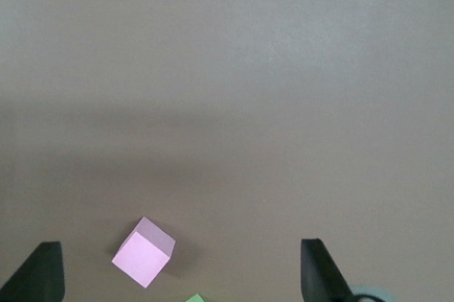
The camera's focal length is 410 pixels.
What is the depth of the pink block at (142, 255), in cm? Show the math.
Physical size ~ 7.5 cm
Opposite edges: (128, 274), (161, 231)
Size in the image = sqrt((161 - 128)**2 + (274 - 231)**2) = 54 px
Distance from the camera = focal length * physical size / size in the image = 410 * 7.5 / 54 = 56.9 cm
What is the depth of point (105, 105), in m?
0.613
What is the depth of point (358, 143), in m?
0.595
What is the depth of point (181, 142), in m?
0.611
